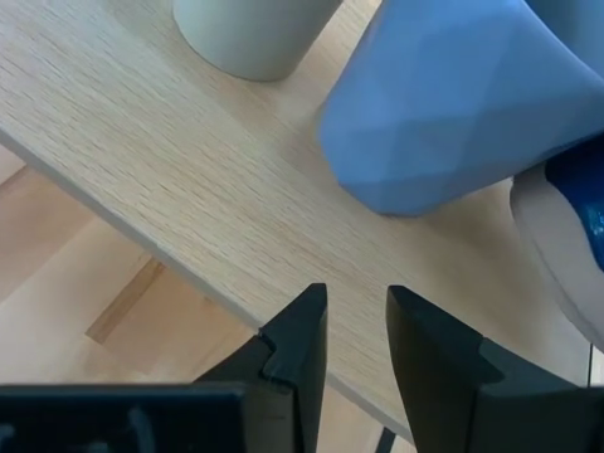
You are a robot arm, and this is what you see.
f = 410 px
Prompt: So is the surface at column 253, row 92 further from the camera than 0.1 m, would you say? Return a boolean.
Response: True

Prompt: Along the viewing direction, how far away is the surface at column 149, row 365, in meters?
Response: Roughly 0.251 m.

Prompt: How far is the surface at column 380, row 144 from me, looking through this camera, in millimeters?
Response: Looks like 152 mm.

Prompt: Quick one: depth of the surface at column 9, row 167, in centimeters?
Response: Around 25.8 cm.

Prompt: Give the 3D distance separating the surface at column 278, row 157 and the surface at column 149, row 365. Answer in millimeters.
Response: I get 163 mm.

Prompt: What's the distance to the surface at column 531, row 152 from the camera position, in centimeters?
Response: Close to 12.9 cm.

